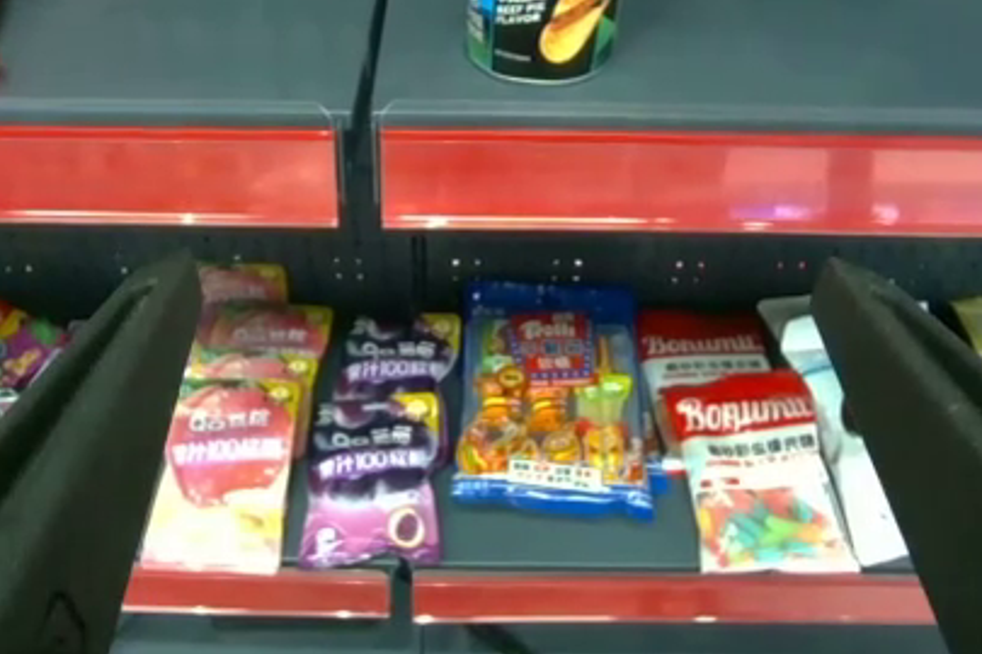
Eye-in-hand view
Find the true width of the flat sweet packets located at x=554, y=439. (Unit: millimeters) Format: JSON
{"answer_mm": 151}
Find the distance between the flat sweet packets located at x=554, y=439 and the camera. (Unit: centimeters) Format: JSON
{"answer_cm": 64.6}
